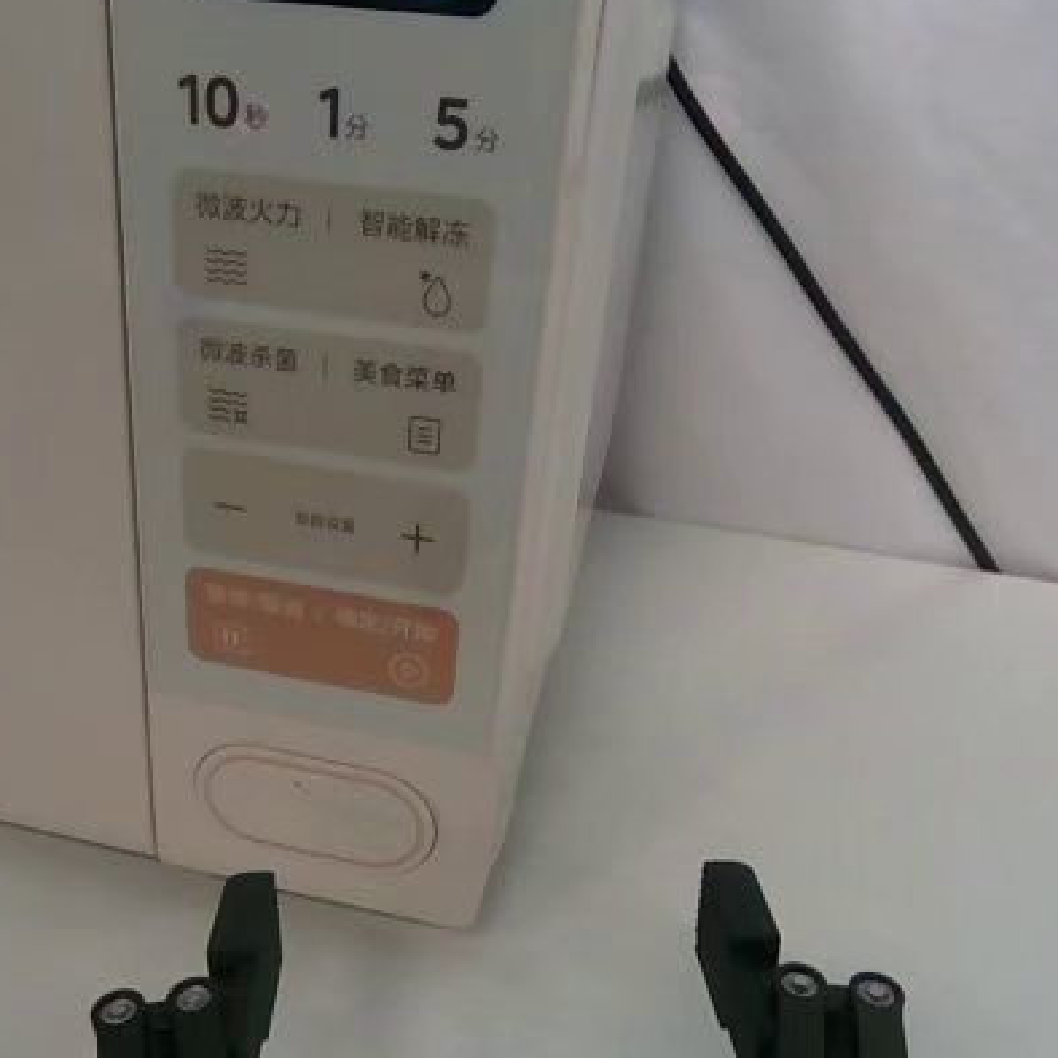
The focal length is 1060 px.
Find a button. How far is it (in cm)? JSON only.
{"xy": [275, 798], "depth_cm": 23.7}
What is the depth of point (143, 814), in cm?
24.9
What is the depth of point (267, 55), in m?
0.169
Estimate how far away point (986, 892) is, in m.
0.288
